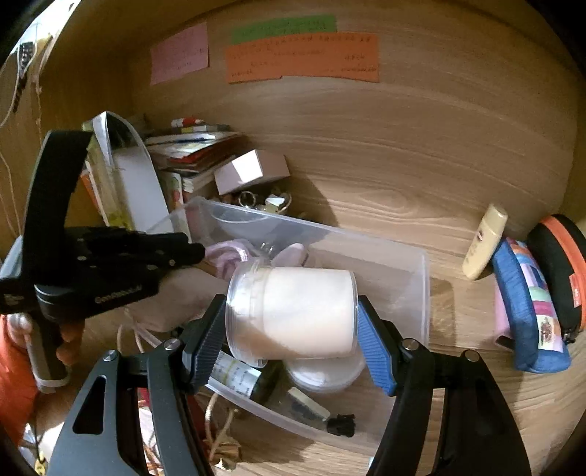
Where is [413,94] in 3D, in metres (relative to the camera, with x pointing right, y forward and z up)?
(0.139, 0.186, 0.169)

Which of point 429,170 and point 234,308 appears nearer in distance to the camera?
point 234,308

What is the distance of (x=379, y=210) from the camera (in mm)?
287

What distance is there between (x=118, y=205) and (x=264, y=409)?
0.369m

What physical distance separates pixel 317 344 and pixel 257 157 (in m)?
0.204

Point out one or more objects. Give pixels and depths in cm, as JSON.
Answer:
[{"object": "bin", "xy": [421, 293], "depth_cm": 14.0}, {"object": "dark bottle", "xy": [256, 381], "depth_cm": 12.3}, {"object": "white tub", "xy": [324, 374], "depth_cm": 13.7}]

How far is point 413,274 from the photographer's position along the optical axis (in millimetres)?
183

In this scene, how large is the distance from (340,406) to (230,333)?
110 mm

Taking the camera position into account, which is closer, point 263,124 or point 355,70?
point 355,70

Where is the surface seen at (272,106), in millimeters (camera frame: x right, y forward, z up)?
(-23, 260, 182)

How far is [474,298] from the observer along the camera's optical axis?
8.13 inches

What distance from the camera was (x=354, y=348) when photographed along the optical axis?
0.111 metres

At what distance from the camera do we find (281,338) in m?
0.107

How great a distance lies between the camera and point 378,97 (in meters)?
0.206

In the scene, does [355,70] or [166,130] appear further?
[166,130]

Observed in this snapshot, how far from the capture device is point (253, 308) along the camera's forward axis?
109 millimetres

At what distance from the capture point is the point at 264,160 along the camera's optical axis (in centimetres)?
25.1

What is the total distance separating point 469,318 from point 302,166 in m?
0.286
